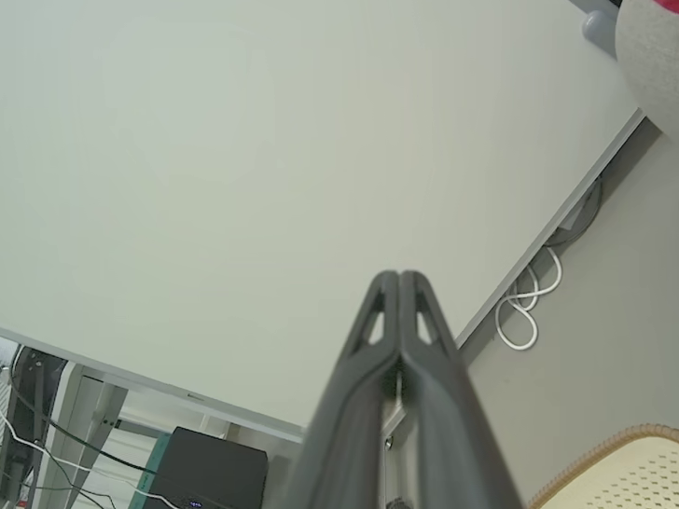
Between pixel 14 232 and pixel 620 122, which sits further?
pixel 14 232

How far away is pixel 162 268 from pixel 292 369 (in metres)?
0.32

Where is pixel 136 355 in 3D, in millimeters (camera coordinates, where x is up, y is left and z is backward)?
(-199, 395, -945)

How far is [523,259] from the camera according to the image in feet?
2.62

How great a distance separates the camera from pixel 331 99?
26.72 inches

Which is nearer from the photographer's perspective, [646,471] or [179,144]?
[646,471]

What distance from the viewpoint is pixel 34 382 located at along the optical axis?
111.3 cm

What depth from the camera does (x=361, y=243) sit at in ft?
2.62

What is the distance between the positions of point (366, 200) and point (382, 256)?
0.11m

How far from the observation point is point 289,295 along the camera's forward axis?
0.86 m

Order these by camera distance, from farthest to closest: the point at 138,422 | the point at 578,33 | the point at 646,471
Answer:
the point at 138,422, the point at 578,33, the point at 646,471

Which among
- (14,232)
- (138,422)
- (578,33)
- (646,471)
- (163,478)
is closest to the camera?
(646,471)

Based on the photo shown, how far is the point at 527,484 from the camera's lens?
66.3 centimetres

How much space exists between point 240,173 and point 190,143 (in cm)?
8.2

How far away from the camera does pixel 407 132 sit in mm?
698

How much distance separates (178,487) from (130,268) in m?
1.58

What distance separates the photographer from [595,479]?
0.42m

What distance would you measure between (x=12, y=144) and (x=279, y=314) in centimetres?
48.7

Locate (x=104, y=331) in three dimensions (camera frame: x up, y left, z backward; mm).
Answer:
(-146, 439, -915)

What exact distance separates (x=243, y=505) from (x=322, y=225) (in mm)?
1810

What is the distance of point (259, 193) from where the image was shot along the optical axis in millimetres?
760

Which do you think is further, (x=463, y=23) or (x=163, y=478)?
(x=163, y=478)

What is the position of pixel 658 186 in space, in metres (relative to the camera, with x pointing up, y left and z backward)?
(0.108, -0.501, -0.652)
